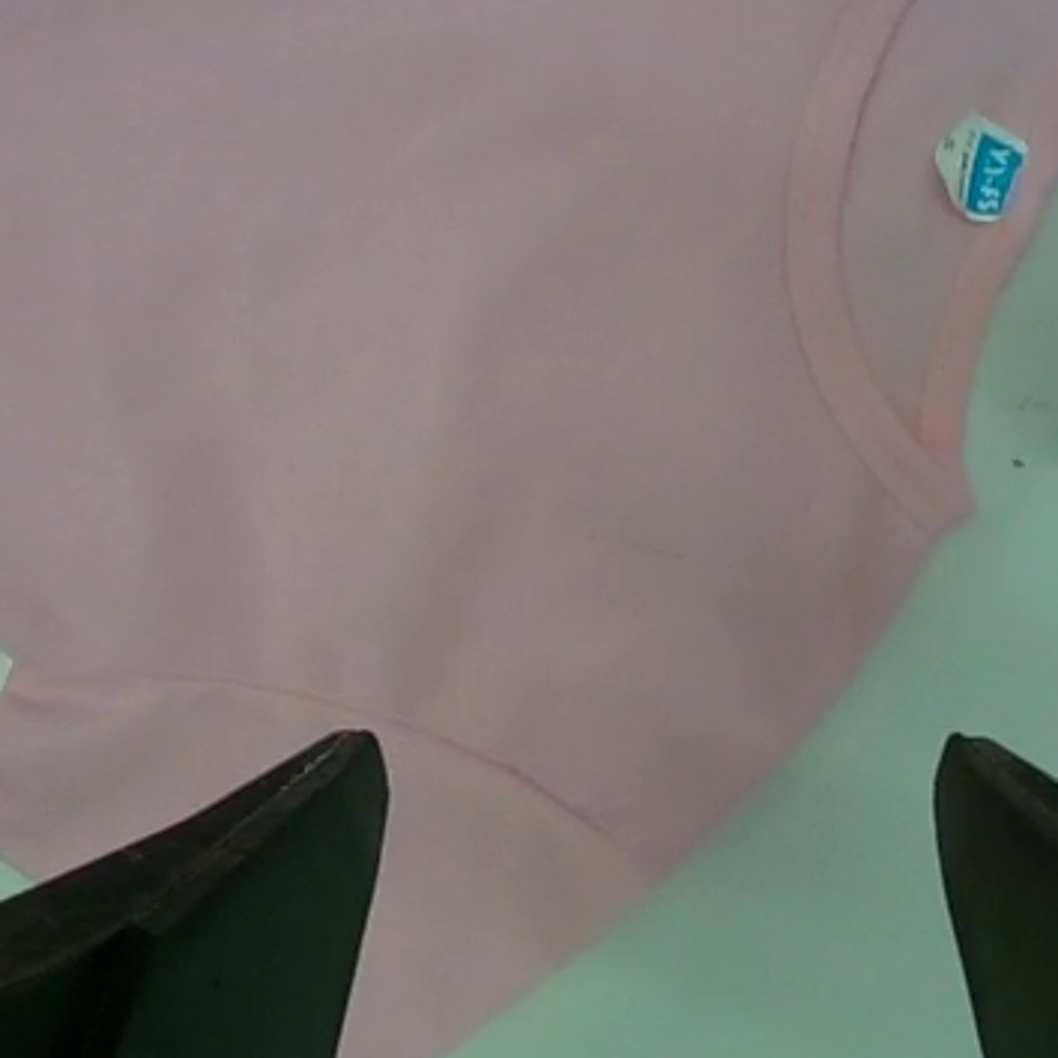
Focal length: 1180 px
If you walked around to the far side and faced the camera, would the sleeve @ [162, 745] be on your left or right relative to the blue label @ [993, 168]?
(A) left
(B) right
B
A person stands across from the camera looking straight at it. To that person, is the sleeve @ [162, 745] on the right or left side of the blue label @ [993, 168]?
(A) left
(B) right
B
